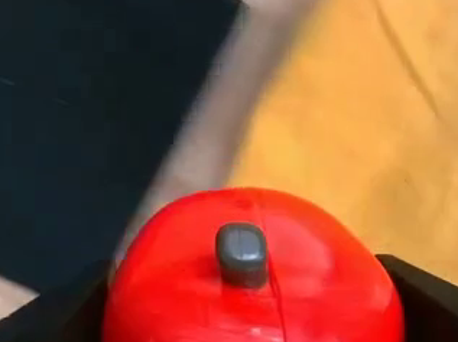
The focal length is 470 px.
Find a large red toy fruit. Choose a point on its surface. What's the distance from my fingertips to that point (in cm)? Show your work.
Where the fingertips would meet: at (250, 277), depth ≈ 10.9 cm
Large red toy fruit: at (253, 318), depth ≈ 7.6 cm
Forward = object depth - fingertip depth = 7.6 - 10.9 = -3.3 cm
Right of the fingertips ≈ -0.3 cm
Down from the fingertips ≈ 0.1 cm
Straight-line distance = √(forward² + right² + down²) = √((-3.3)² + (-0.3)² + 0.1²) = 3.3 cm
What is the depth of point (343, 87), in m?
0.150
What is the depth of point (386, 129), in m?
0.154
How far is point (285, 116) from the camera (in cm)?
15.5
